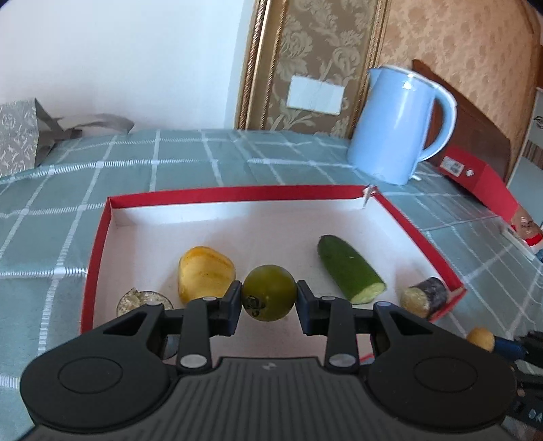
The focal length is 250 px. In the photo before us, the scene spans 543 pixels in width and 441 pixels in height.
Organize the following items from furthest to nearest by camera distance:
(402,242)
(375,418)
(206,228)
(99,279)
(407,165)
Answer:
(407,165) → (402,242) → (206,228) → (99,279) → (375,418)

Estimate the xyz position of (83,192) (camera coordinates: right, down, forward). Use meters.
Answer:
(-0.236, -0.043, 0.258)

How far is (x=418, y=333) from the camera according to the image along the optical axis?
0.237 feet

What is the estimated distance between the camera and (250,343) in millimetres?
160

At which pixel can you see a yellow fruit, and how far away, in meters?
(205, 273), 0.168 meters

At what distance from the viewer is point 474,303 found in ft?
0.740

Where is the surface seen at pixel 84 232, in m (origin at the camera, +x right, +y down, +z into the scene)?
(-0.186, 0.006, 0.208)

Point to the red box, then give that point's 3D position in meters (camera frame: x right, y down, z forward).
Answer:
[237, 191], at (-0.032, -0.036, 0.256)

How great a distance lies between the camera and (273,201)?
0.276m

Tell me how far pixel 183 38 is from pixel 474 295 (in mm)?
780

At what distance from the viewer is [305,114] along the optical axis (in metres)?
0.653

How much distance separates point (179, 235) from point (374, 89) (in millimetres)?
453

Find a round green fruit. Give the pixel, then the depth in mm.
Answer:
(268, 292), 128 mm

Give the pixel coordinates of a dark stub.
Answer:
(424, 297)

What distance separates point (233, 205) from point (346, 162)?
329 mm

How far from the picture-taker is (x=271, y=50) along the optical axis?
19.84 inches

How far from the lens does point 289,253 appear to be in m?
0.238

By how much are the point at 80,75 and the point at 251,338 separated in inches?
27.81

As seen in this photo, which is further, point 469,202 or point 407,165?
point 469,202

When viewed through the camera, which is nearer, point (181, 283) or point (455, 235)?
point (181, 283)

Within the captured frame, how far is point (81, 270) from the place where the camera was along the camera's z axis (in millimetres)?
172
